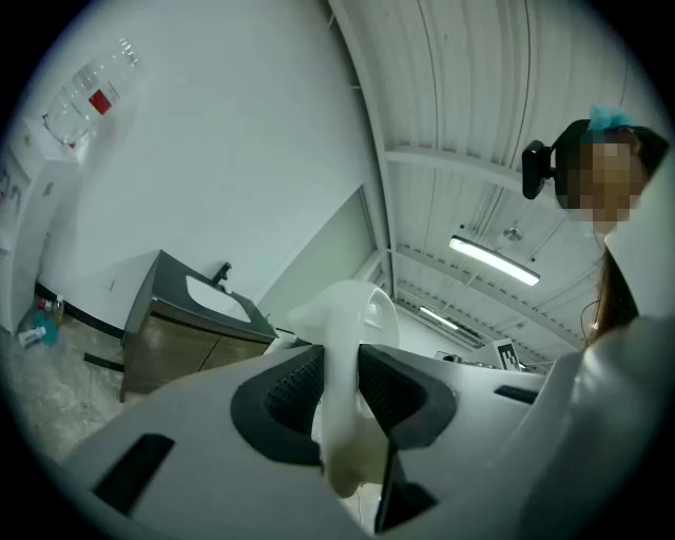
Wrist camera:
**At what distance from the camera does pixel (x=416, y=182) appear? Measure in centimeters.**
169.6 cm

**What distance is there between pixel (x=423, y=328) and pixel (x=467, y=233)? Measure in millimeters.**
3867 mm

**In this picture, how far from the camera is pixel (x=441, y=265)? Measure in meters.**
2.562 m

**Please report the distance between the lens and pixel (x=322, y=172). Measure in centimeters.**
122.1 cm

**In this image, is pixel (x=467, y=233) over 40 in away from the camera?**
yes

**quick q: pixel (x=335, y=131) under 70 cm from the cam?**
no

